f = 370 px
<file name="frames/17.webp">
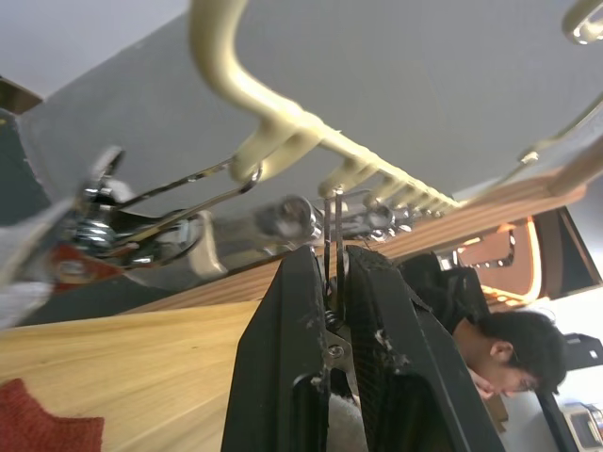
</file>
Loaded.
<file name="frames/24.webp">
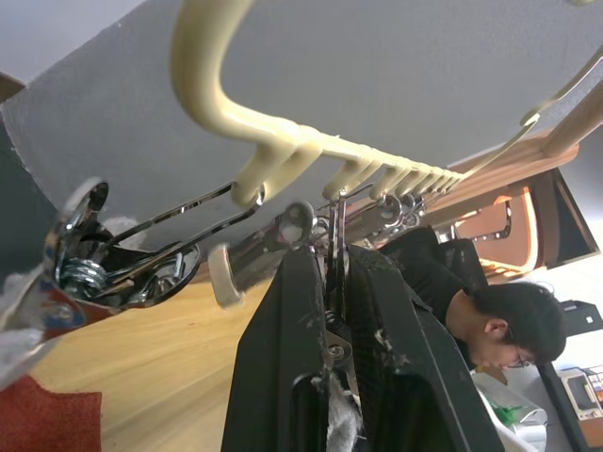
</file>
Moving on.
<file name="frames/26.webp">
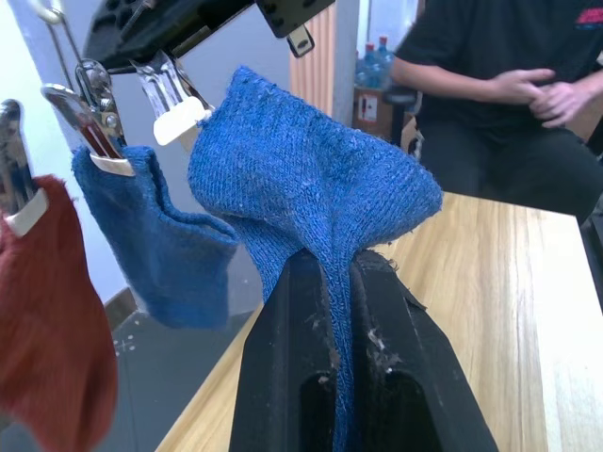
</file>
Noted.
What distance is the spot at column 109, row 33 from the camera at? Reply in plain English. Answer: It's about 0.139 meters away.
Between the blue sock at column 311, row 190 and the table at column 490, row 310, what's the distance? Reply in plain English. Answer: The distance is about 0.315 meters.
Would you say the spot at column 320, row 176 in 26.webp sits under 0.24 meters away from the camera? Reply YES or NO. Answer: YES
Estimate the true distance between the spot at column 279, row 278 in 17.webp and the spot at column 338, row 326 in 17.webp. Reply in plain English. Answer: Roughly 0.022 meters in a straight line.
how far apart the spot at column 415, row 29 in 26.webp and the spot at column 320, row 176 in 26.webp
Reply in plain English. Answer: Approximately 0.982 meters.
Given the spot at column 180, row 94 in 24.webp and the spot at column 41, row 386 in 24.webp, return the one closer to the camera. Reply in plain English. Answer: The spot at column 180, row 94 in 24.webp is the nearer one.
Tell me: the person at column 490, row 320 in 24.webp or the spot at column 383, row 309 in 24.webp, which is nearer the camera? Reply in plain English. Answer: The spot at column 383, row 309 in 24.webp is the nearer one.
